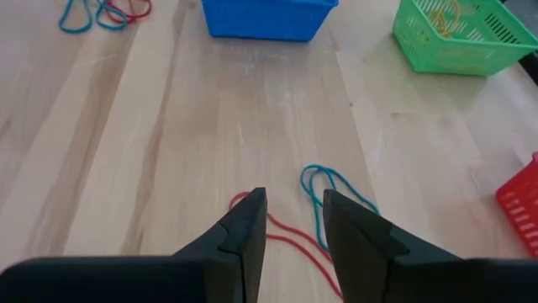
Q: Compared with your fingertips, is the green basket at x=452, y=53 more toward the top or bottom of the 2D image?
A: top
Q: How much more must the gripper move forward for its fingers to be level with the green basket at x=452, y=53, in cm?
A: 24.3 centimetres
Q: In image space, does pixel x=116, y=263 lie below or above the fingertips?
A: below
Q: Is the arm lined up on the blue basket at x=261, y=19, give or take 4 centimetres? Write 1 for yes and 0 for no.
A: 0
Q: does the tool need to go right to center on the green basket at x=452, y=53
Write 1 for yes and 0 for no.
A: 1
